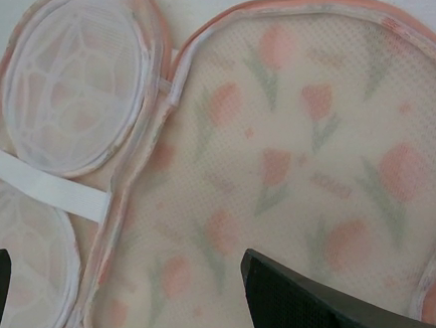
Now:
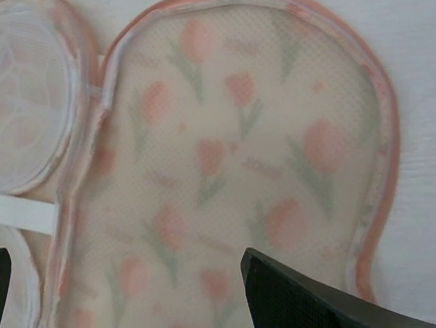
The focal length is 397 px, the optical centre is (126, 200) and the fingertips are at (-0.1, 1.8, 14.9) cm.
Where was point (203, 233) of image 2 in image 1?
[258, 243]
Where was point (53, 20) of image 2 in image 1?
[132, 9]
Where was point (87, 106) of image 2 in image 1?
[154, 99]
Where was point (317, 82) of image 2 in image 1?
[405, 103]
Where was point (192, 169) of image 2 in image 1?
[254, 176]
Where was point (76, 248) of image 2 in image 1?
[122, 239]
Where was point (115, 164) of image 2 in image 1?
[173, 161]
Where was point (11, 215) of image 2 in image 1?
[60, 197]
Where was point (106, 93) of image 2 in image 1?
[175, 88]
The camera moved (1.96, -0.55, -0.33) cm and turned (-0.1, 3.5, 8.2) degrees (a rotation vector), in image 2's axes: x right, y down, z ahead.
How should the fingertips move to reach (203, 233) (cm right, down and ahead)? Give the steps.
Match in image 1: (258, 243)
Lens distortion: small
With the camera's turn undone = (258, 243) rotated by (0.1, -3.5, -8.2) degrees = (236, 224)
Parallax in x = 236 − 203 = 33 px
Pixels from centre = 236 − 126 = 110 px
Depth = (focal length × move right − pixels from centre × move ahead) ÷ parallax = (397 × 1.96 − 110 × (-0.33)) ÷ 33 = (778.12 − (-36.3)) ÷ 33 = 814.42 ÷ 33 = 24.7 cm
Right of the camera = (x − centre x) × depth ÷ focal length = (203 − 126) × 24.7 ÷ 397 = 4.8 cm
Down from the camera = (y − centre y) × depth ÷ focal length = (233 − 200) × 24.7 ÷ 397 = 2.1 cm
From the fingertips = (right, down, depth) − fingertips = (4.8, 2.1, 24.7) − (-0.1, 1.8, 14.9) = (4.9, 0.3, 9.8) cm
Between the fingers? no
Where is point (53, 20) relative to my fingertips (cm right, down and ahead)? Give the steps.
Match in image 1: (132, 9)
Lens distortion: small
With the camera's turn undone = (132, 9) rotated by (0.1, -3.5, -8.2) degrees = (80, 10)
Parallax in x = 80 − 53 = 27 px
Pixels from centre = 80 − 126 = -46 px
Depth = (focal length × move right − pixels from centre × move ahead) ÷ parallax = (397 × 1.96 − (-46) × (-0.33)) ÷ 27 = (778.12 − 15.18) ÷ 27 = 762.94 ÷ 27 = 28.3 cm
Right of the camera = (x − centre x) × depth ÷ focal length = (53 − 126) × 28.3 ÷ 397 = -5.2 cm
Down from the camera = (y − centre y) × depth ÷ focal length = (20 − 200) × 28.3 ÷ 397 = -12.8 cm
From the fingertips = (right, down, depth) − fingertips = (-5.2, -12.8, 28.3) − (-0.1, 1.8, 14.9) = (-5.1, -14.6, 13.4) cm
Between the fingers? no
